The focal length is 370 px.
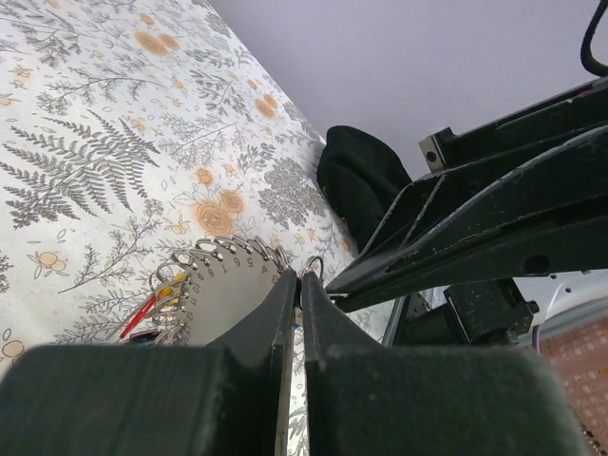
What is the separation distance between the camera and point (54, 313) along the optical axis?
0.224m

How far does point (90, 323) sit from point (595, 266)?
0.877ft

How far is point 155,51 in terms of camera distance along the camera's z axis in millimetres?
457

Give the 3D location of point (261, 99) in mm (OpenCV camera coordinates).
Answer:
(-72, -214, 591)

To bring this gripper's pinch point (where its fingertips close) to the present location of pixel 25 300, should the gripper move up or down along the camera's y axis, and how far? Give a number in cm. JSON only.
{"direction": "down", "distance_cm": 2.2}

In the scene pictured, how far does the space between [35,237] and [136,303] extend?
0.078 meters

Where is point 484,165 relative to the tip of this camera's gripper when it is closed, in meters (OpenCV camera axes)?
(0.081, -0.048, 0.011)

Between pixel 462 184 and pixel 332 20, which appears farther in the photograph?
pixel 332 20

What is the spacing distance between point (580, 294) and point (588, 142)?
0.334 m

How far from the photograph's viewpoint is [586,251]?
0.418 feet

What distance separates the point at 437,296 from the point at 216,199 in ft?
1.382

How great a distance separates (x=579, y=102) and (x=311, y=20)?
0.641 metres

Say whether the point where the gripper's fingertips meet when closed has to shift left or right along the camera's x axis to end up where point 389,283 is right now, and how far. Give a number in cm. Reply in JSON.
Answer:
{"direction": "right", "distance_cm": 3.8}

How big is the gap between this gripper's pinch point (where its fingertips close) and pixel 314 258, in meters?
0.289

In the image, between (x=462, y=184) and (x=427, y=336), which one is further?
(x=427, y=336)

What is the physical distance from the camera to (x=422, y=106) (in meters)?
0.653

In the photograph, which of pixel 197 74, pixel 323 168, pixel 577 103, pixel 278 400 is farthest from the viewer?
pixel 323 168

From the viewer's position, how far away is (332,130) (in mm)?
623

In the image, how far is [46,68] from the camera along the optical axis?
32.4 cm

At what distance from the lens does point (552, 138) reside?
13.8 centimetres

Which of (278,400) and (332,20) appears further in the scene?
(332,20)

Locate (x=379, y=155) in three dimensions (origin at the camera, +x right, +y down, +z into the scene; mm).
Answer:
(116, -123, 585)

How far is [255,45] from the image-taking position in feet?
2.347

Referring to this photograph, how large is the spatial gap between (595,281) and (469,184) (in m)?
0.310

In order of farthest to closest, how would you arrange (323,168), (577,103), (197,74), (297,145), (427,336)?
(297,145) > (323,168) > (197,74) > (427,336) > (577,103)

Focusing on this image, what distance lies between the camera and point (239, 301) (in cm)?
17.2

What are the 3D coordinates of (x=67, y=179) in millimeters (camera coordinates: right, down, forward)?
(-182, -41, 280)
